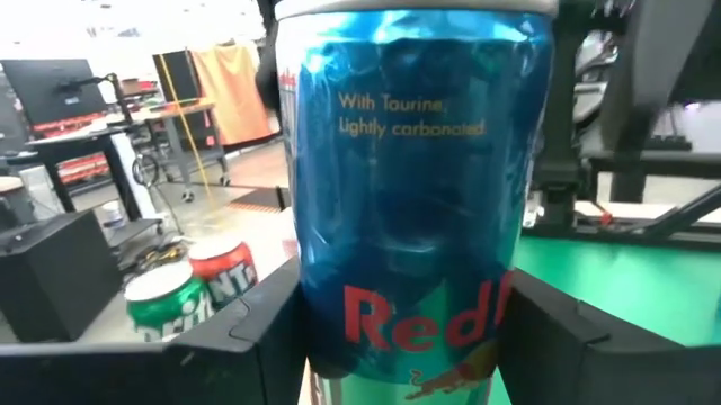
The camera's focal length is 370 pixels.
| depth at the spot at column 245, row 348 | 0.2 ft |
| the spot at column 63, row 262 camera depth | 6.5 ft |
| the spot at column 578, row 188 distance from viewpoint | 2.0 ft |
